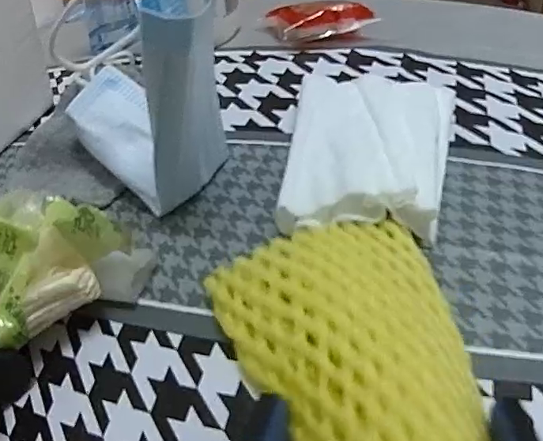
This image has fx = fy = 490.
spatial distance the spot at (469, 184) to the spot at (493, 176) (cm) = 1.4
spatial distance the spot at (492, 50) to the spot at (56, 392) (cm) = 34.0
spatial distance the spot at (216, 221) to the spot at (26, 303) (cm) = 8.4
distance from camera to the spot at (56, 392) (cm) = 14.5
